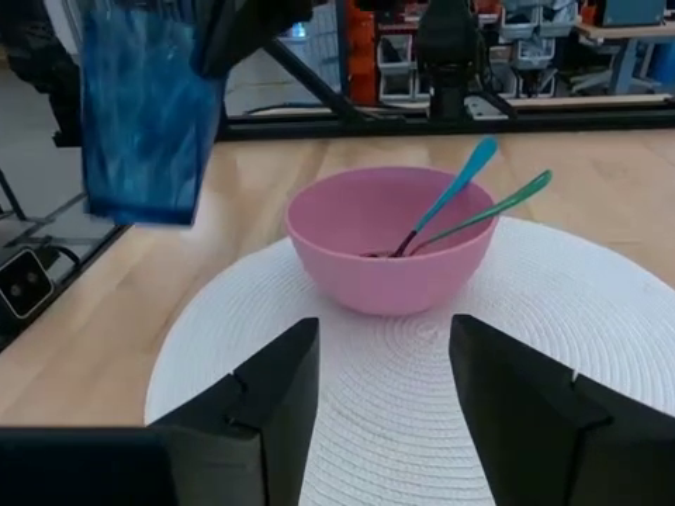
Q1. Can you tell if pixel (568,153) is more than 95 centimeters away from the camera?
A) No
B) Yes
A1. A

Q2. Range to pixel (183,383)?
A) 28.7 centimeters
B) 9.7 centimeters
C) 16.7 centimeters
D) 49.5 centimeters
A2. A

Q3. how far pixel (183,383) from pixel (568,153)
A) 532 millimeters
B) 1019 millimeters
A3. A

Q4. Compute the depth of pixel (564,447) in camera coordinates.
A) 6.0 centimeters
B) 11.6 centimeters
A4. A

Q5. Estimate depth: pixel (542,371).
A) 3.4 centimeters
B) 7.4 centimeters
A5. B

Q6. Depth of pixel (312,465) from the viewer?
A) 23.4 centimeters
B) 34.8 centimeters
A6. A

